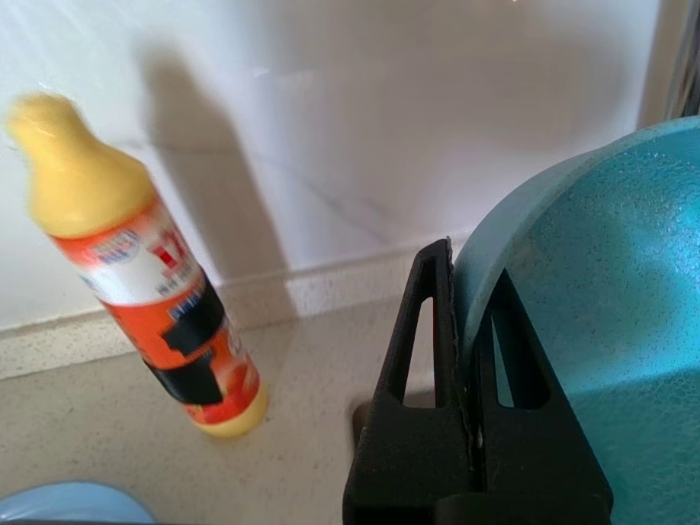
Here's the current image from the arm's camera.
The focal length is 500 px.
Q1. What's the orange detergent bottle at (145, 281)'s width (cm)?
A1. Approximately 5.4 cm.

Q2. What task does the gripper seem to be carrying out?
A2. Gripping a container by its rim

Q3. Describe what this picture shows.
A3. A black gripper holds the rim of a teal bowl-like container over a speckled counter, with an orange and yellow bottle standing near a pale wall.

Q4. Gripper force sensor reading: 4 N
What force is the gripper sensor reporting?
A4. 4 N

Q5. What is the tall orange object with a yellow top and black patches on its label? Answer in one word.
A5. Bottle

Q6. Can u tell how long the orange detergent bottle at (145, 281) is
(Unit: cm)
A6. Approximately 23.6 cm.

